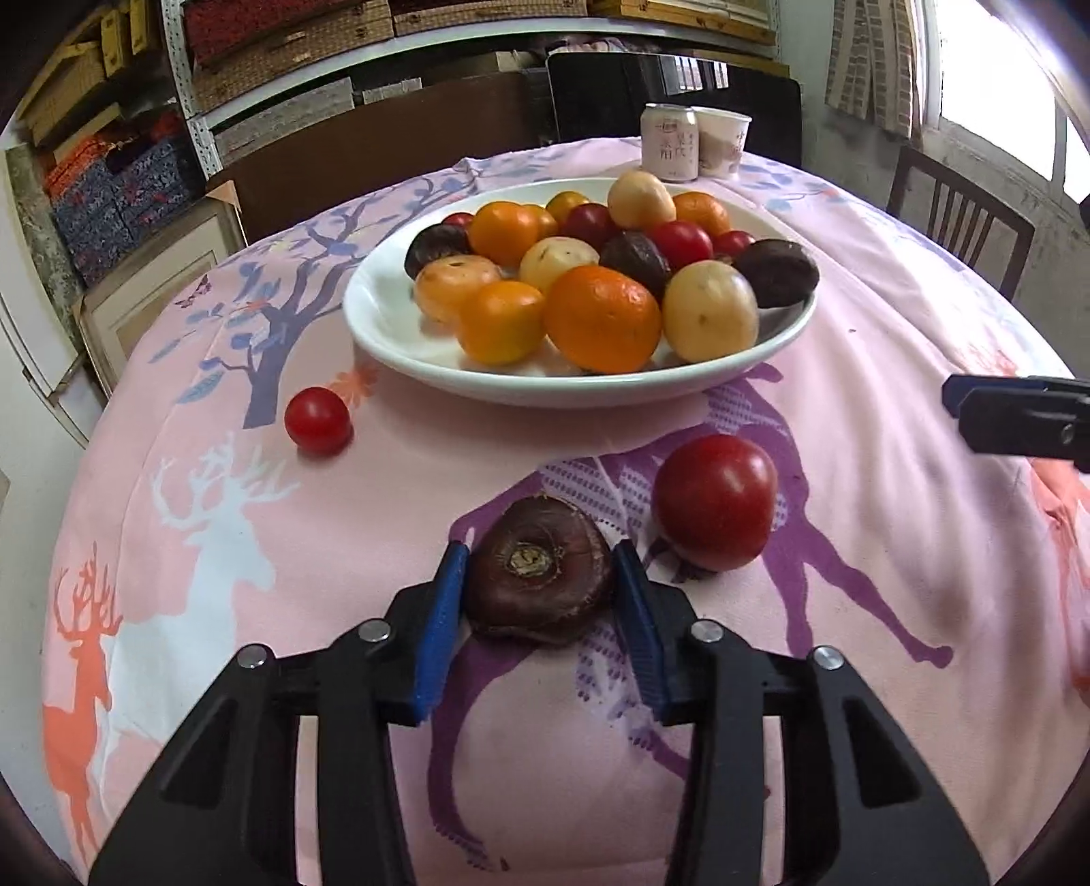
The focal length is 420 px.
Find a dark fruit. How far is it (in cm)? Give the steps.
Location: (539, 580)
Edges: (470, 558), (610, 578)
Span in pixels = √((610 − 470)² + (578 − 558)²) = 141 px
Physical span ≈ 4.0 cm
Distance from the camera = focal length × physical span ÷ span in pixels = 420 × 4.0 ÷ 141 = 11.9 cm
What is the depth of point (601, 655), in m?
0.111
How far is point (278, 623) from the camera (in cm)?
11.9
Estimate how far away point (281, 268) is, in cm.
32.6
